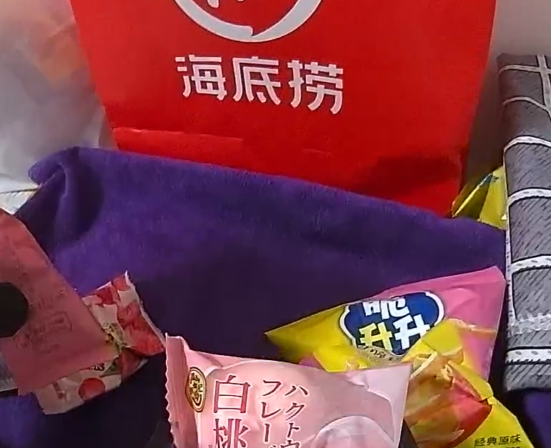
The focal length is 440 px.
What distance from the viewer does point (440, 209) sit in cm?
23.4

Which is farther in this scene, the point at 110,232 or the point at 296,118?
the point at 110,232

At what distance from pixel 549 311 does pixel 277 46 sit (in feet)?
0.56

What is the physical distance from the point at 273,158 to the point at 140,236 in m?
0.09

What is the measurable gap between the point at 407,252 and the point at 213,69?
141 millimetres

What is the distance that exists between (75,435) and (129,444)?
0.092 ft

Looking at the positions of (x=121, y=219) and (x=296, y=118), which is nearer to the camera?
(x=296, y=118)

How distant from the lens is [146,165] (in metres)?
0.27

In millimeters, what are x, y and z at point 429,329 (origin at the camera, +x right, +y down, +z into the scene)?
(55, 36, 145)

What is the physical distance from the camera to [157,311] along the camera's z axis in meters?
0.22

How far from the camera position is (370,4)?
6.83 inches

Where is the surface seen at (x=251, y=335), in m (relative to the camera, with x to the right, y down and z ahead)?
(-0.011, 0.053, 0.206)

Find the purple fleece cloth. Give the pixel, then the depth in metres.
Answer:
(274, 252), 0.244 metres

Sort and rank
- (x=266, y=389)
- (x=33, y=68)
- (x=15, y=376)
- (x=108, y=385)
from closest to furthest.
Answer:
(x=266, y=389)
(x=15, y=376)
(x=108, y=385)
(x=33, y=68)

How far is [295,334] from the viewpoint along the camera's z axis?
0.17 m

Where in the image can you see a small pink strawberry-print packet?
(117, 345)

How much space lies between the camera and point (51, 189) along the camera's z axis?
0.880ft

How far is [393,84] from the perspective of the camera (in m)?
0.20

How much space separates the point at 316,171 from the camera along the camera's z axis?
246 millimetres
